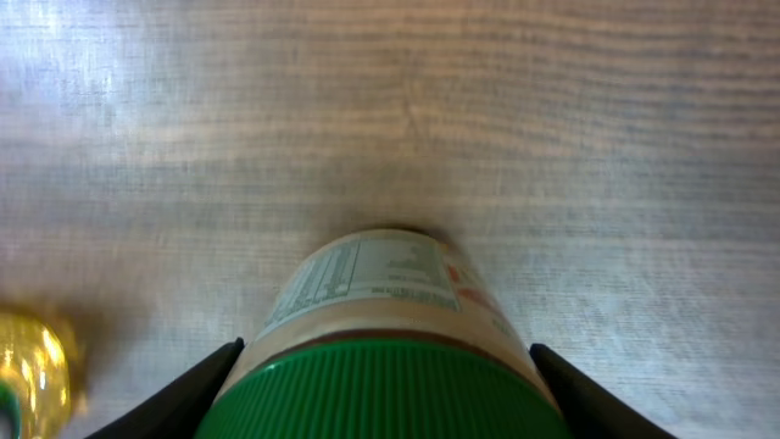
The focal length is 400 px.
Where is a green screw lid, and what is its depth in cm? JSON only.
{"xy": [363, 388], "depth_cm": 5.6}
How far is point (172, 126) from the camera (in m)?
0.109
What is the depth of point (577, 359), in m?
0.133
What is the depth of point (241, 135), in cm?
11.0
